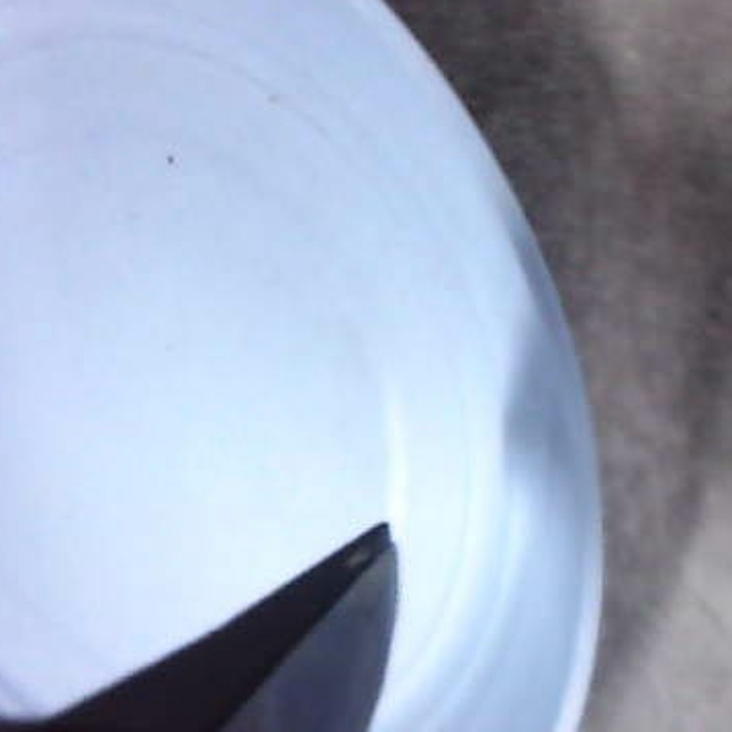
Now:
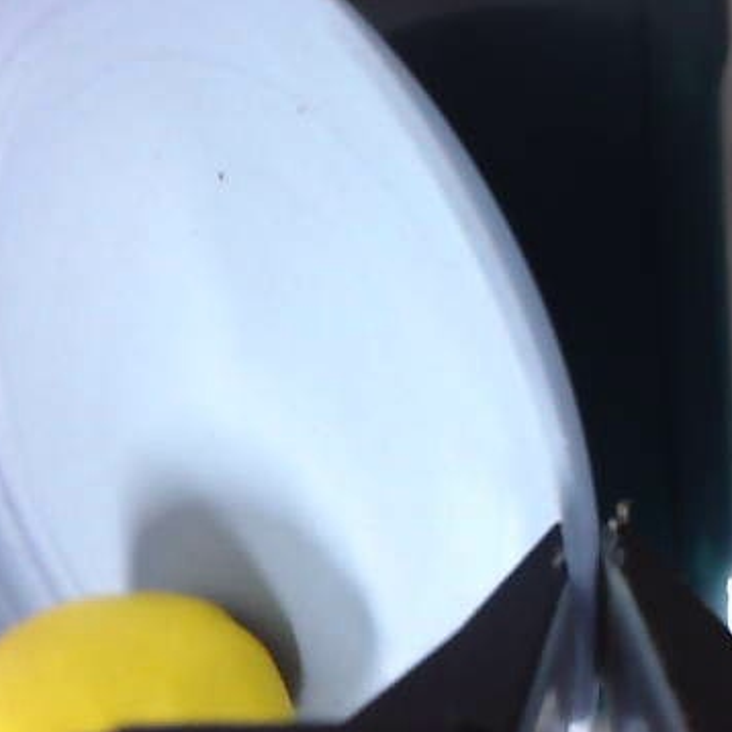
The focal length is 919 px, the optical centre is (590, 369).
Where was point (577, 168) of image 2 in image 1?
out of view
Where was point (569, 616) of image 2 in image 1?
on the gripper
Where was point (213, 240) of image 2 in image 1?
out of view
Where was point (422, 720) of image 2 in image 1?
on the gripper
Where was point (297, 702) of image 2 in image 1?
out of view
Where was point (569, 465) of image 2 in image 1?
moved
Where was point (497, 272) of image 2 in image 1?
moved
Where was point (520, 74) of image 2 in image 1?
out of view
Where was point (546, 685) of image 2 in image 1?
on the gripper
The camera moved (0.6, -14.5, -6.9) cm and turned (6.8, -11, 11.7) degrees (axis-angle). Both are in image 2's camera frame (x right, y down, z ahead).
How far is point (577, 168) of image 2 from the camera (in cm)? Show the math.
In image 1: out of view, so can't triangulate
Estimated depth ≈ 17.8 cm
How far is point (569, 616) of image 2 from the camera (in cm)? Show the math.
In image 1: it moves with the camera, so can't triangulate
Estimated depth ≈ 10.9 cm
